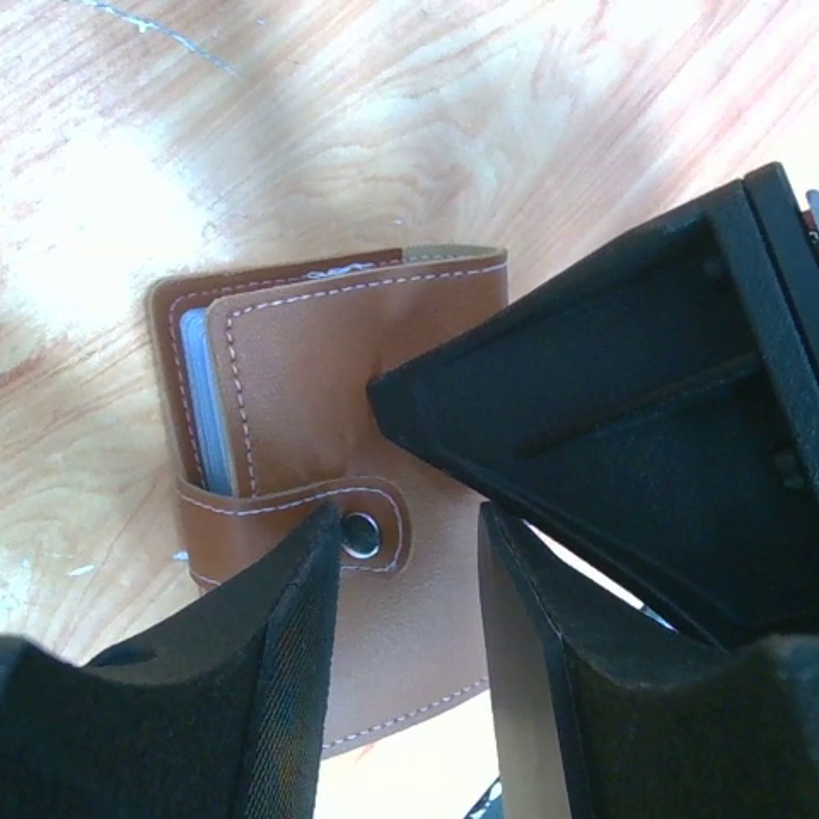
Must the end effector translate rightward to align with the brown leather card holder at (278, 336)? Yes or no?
No
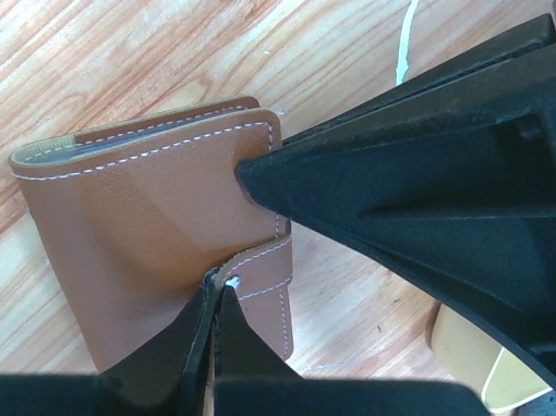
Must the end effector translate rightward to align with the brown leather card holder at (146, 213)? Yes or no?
No
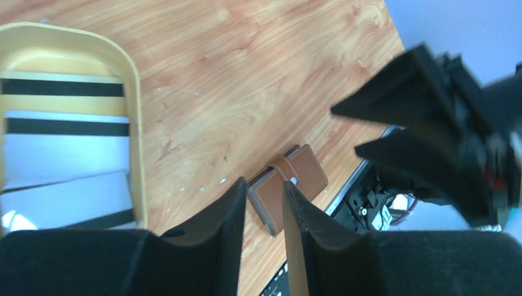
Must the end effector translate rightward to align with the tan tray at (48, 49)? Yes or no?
No
